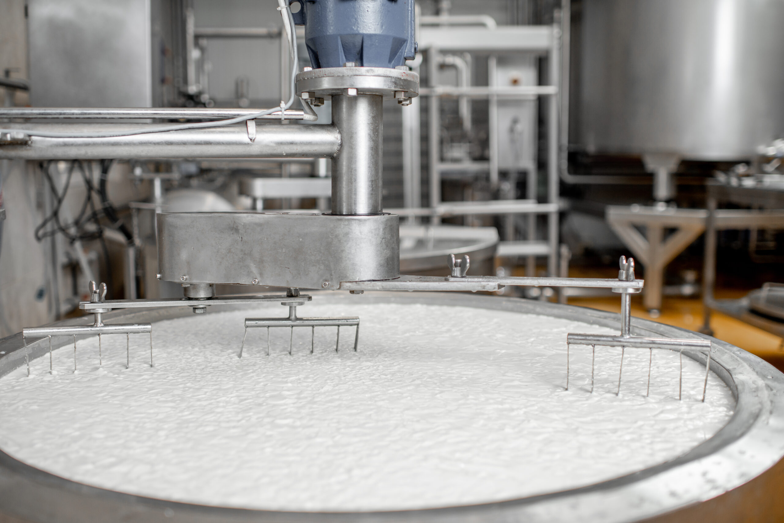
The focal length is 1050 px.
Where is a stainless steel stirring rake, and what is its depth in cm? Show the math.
Pixel: (637, 341)
Endpoints: (571, 333), (709, 367)
Size in the image = sqrt((709 - 571)**2 + (367 - 333)**2) = 142 px
Actual size ~ 27.2 cm
Depth = focal length * actual size / size in the image = 1050 * 27.2 / 142 = 201.1 cm
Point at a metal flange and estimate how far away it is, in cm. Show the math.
Pixel: (357, 82)
Endpoints: (296, 82), (419, 82)
Size in the image = 419 - 296 = 123 px
Actual size ~ 23.8 cm
Depth = focal length * actual size / size in the image = 1050 * 23.8 / 123 = 203.2 cm
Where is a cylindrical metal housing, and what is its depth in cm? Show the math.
Pixel: (357, 154)
Endpoints: (356, 214), (359, 95)
Size in the image = sqrt((359 - 356)**2 + (214 - 95)**2) = 119 px
Actual size ~ 23.8 cm
Depth = focal length * actual size / size in the image = 1050 * 23.8 / 119 = 210.0 cm
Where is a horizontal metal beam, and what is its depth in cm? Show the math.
Pixel: (481, 284)
Endpoints: (340, 284), (644, 282)
Size in the image = sqrt((644 - 340)**2 + (284 - 282)**2) = 304 px
Actual size ~ 58.4 cm
Depth = focal length * actual size / size in the image = 1050 * 58.4 / 304 = 201.7 cm
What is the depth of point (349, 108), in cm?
209.1
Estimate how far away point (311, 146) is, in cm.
208.7
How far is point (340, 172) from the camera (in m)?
2.109
